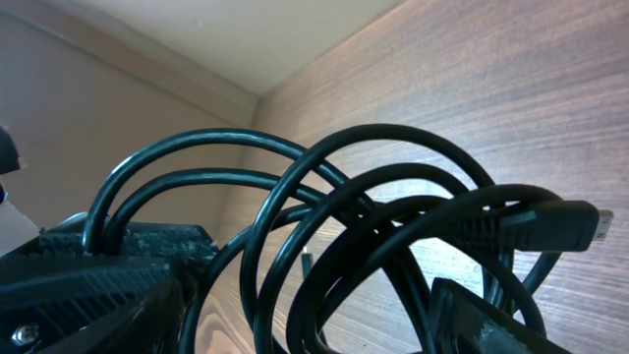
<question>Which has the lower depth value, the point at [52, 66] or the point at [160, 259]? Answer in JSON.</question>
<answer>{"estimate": "point at [160, 259]"}</answer>
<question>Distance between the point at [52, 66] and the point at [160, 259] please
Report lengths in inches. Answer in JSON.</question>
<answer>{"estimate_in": 33.7}</answer>
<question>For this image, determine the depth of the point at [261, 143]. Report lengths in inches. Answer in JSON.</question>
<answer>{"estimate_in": 4.4}</answer>
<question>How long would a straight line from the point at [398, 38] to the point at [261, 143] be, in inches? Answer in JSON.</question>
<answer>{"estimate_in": 17.0}</answer>
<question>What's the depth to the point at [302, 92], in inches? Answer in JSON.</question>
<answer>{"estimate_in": 27.5}</answer>
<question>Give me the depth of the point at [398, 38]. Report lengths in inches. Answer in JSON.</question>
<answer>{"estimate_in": 18.6}</answer>
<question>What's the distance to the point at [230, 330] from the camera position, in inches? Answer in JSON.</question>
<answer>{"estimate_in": 23.0}</answer>
